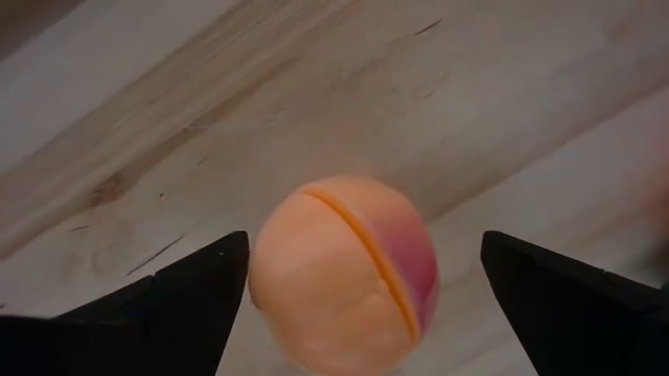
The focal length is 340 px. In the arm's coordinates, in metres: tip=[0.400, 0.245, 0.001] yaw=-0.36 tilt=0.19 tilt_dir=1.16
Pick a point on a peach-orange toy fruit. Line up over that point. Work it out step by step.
Peach-orange toy fruit: at (345, 275)
Spot straight below the gripper: (368, 250)
Error right in the picture ≈ -0.007 m
Error up in the picture ≈ -0.003 m
Picture right, in the arm's axes = (cos(yaw), sin(yaw)) = (cos(-0.36), sin(-0.36)) = (0.936, -0.352)
Picture up, in the arm's axes = (-sin(yaw), cos(yaw)) = (0.352, 0.936)
Move = error right × picture right + error up × picture up = -0.007 × (0.936, -0.352) + (-0.003) × (0.352, 0.936) = (-0.008, 0.000) m
Goal = tip + move = (0.400, 0.245) + (-0.008, 0.000) = (0.392, 0.245) m
Length of the move = √((-0.008)² + 0.000²) = 0.008 m
Lined up before the move (within 0.02 m)? 0.008 < 0.02, so yes
